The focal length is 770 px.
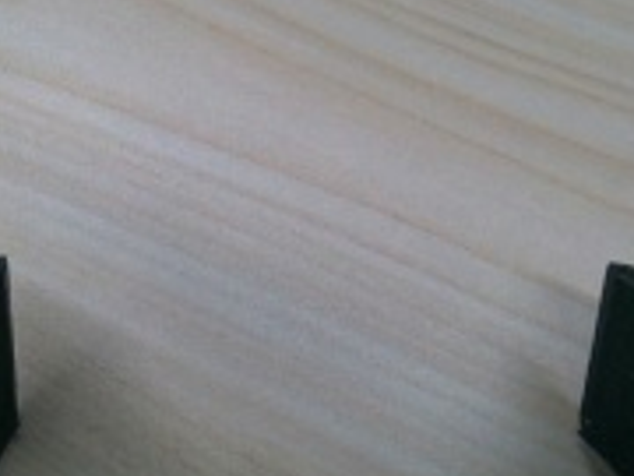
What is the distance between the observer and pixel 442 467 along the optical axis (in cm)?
10.3

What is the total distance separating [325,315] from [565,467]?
3.8 centimetres

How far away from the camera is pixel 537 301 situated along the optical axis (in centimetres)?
11.8

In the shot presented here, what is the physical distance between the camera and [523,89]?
13.8 cm

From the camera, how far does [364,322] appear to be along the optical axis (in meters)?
0.113

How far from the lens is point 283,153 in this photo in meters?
0.126

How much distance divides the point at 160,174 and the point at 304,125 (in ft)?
0.085

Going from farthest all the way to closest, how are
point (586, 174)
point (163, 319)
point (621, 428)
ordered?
1. point (586, 174)
2. point (163, 319)
3. point (621, 428)

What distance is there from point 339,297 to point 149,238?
0.099 feet

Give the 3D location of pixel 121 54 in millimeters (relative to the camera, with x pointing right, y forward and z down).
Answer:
(-35, 133, -33)

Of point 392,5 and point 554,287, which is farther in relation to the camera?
point 392,5

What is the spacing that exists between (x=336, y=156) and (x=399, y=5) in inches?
1.47

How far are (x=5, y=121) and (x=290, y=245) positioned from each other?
2.07 inches

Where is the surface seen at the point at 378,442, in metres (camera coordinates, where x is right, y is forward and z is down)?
(0.008, 0.104, 0.027)

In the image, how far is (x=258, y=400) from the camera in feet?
0.344

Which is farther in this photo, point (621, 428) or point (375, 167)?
point (375, 167)

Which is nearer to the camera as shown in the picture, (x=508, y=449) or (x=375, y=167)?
(x=508, y=449)

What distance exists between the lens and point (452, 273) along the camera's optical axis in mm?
118

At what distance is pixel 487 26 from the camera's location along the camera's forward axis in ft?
0.476

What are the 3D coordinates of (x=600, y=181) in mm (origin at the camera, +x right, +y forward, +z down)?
(45, 130, -9)

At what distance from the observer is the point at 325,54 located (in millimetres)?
138

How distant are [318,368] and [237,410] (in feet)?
0.042

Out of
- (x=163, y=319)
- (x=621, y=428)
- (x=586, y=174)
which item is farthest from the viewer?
(x=586, y=174)
